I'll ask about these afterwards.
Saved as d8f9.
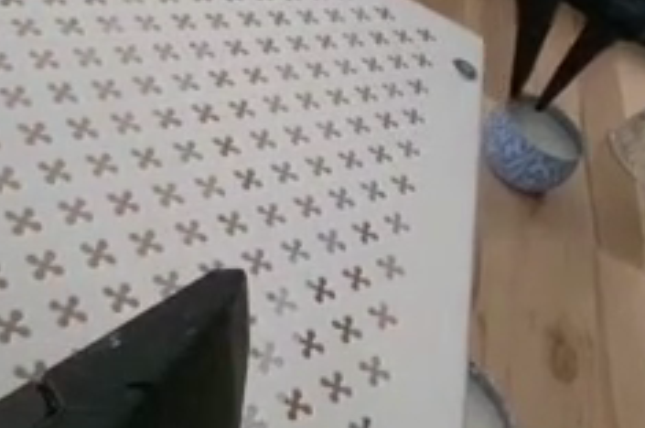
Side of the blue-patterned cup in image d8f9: right.
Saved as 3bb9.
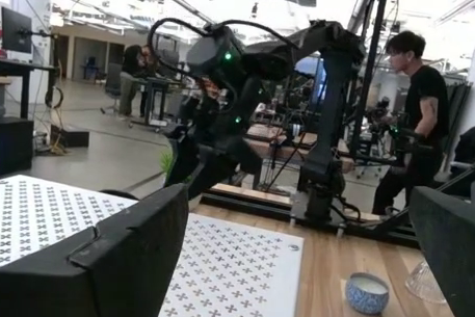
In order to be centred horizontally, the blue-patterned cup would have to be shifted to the left.
